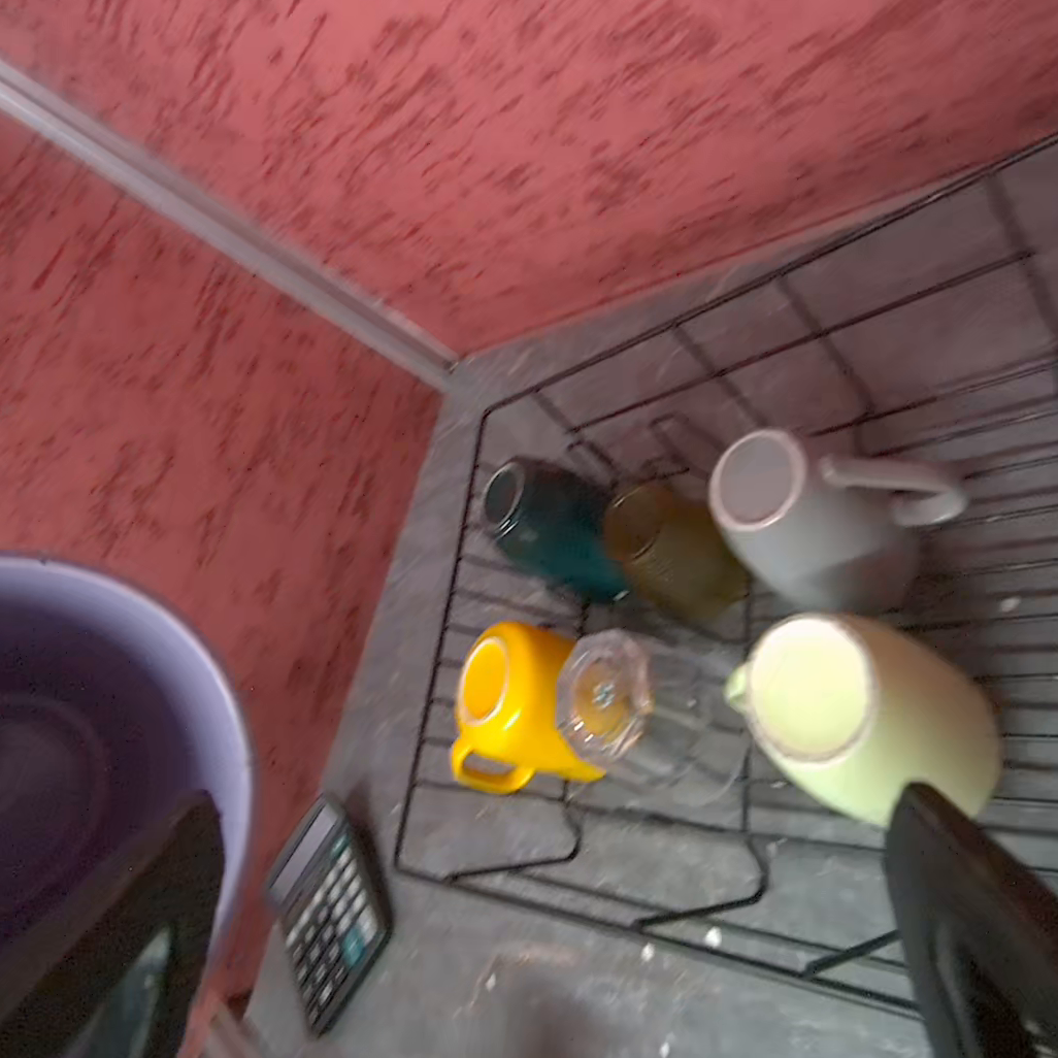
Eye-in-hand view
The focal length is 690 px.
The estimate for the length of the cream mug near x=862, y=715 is 13 centimeters.
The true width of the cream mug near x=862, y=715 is 8 centimeters.
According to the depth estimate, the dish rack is 43 centimeters from the camera.
